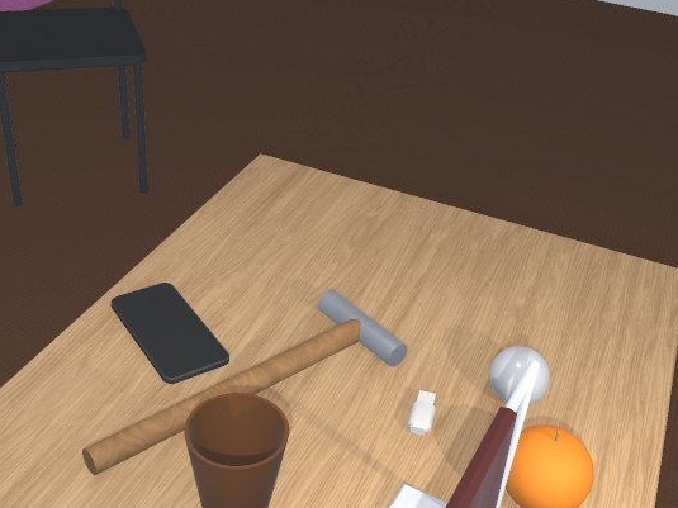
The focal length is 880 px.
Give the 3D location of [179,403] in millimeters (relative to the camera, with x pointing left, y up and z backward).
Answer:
(143, -134, -784)

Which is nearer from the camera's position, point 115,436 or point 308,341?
point 115,436

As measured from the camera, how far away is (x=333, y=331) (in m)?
0.884

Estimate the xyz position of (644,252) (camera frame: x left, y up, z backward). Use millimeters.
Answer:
(-943, 4, -2724)

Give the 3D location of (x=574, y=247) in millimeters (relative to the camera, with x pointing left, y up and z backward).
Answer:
(-294, 8, -1100)

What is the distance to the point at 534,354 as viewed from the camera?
0.834 metres

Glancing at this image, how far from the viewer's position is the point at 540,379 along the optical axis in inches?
32.41

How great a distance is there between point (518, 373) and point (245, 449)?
265mm

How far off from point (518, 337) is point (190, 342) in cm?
34.7

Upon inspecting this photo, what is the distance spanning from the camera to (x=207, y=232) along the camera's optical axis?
1060 mm

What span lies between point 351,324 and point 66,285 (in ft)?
5.350

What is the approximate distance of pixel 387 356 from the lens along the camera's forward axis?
0.873 m

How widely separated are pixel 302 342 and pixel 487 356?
19.2 cm

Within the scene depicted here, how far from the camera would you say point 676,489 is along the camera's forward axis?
193.1cm

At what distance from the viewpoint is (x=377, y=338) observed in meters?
0.883

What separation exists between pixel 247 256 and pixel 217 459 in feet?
1.097

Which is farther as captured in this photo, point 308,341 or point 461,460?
point 308,341

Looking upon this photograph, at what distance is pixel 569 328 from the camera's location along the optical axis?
0.962 meters

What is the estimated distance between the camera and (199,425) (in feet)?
2.316

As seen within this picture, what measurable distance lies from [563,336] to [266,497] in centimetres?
40.4
